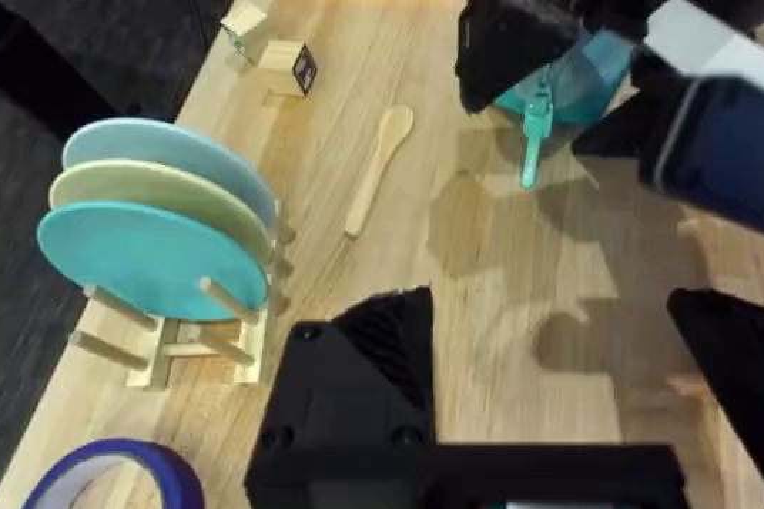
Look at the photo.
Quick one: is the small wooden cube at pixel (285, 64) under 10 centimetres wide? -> Yes
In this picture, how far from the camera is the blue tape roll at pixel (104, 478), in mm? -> 307 millimetres
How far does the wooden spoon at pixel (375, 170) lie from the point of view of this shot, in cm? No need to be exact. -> 37 centimetres
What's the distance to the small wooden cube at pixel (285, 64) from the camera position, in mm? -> 392 millimetres
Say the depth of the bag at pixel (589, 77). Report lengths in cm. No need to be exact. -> 33 centimetres
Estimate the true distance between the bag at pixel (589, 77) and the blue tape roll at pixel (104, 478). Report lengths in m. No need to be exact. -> 0.38 metres
